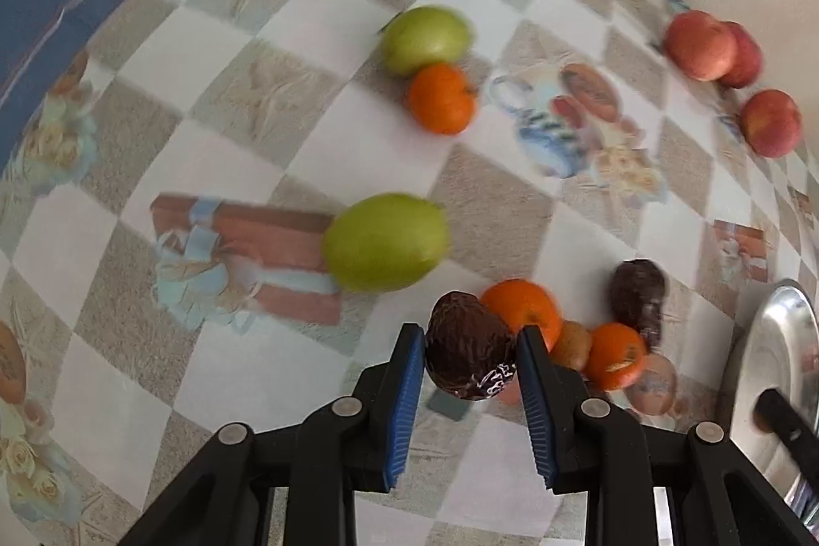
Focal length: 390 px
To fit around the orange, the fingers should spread 3 centimeters.
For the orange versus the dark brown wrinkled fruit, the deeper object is the orange.
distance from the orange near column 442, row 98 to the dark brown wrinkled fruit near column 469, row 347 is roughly 11 centimeters
